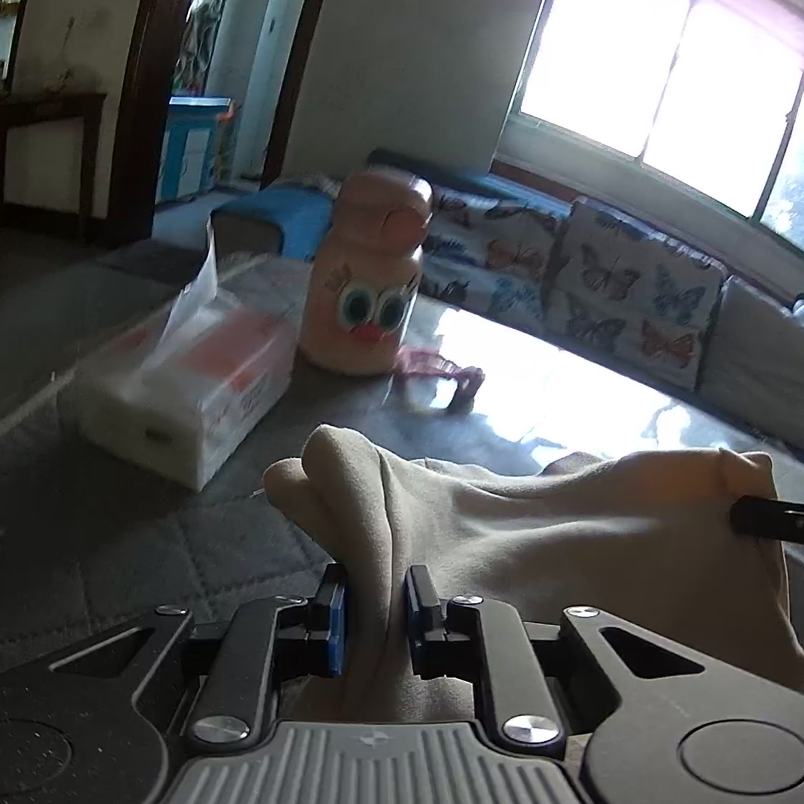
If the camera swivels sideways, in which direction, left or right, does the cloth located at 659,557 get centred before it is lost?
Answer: right
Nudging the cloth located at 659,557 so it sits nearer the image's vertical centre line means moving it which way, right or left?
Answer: left
